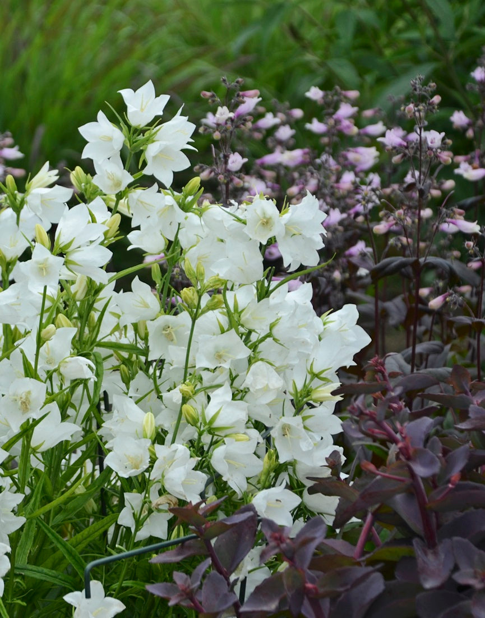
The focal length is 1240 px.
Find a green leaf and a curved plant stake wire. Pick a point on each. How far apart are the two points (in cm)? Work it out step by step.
Green leaf: at (29, 524), depth ≈ 99.0 cm
Curved plant stake wire: at (128, 555), depth ≈ 90.4 cm
Gap in the image plane ≈ 8.7 cm
Depth gap = 99.0 − 90.4 = 8.6 cm
Total distance = √(gap in the image plane² + depth gap²) = √(8.7² + 8.6²) = 12.2 cm
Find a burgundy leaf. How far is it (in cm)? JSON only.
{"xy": [373, 496], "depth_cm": 84.5}
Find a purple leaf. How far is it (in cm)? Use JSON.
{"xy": [237, 540], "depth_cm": 88.6}
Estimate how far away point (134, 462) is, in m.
0.955
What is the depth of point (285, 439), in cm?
99.5
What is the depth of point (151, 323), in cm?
102.7
